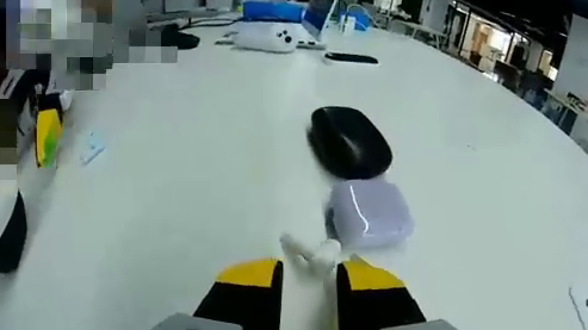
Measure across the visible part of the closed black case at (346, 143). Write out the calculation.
Real span: about 5.8 cm
Edges: (319, 164), (373, 124)
Span in pixels = sqrt((373 - 319)^2 + (164 - 124)^2) = 67 px
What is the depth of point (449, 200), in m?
0.186
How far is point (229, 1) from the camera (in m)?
1.820
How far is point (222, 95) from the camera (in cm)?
28.9
